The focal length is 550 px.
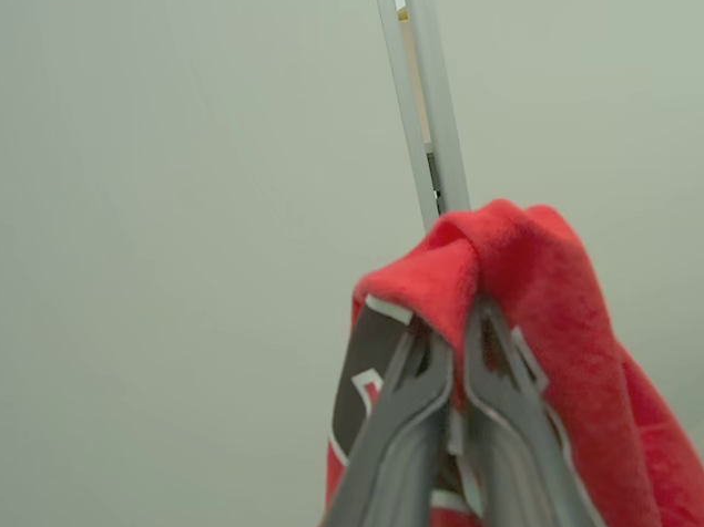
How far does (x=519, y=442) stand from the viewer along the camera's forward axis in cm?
6.8

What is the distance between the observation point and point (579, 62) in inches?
34.42

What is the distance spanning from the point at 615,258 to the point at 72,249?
0.825m

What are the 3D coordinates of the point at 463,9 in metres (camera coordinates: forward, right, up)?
(0.770, 0.161, 0.365)

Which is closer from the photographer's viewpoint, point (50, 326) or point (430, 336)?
point (430, 336)

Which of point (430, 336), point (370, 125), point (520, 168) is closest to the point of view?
point (430, 336)

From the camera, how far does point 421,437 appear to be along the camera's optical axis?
2.77 inches

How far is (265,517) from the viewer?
0.640m

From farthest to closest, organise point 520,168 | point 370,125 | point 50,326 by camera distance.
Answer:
point 520,168, point 370,125, point 50,326

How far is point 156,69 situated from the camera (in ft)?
1.941

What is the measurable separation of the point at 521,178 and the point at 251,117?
1.376 feet

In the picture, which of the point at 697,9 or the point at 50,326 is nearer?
the point at 50,326

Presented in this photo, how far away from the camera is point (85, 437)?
56.2 cm

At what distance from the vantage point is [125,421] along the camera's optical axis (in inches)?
22.73

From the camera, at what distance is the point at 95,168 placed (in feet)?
1.861

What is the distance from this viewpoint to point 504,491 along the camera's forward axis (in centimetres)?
6.4

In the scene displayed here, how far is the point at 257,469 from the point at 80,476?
0.176 meters

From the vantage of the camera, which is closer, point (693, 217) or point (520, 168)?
point (520, 168)

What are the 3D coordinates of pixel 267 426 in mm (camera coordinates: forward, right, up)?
(643, -94, -189)

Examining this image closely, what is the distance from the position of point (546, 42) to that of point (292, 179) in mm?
492

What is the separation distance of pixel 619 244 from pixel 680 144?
279 millimetres

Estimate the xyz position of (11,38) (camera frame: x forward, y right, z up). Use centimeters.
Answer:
(53.4, -30.2, 20.2)

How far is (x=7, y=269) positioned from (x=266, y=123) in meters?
0.292
